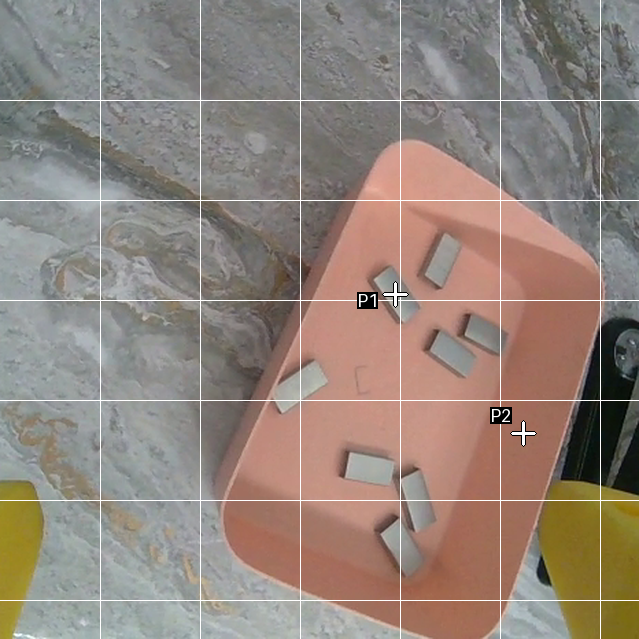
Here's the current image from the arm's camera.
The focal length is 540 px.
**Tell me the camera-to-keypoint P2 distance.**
250 mm

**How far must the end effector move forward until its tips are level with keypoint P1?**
165 mm

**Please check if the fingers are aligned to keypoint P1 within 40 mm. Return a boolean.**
false

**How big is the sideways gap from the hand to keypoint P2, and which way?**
109 mm right

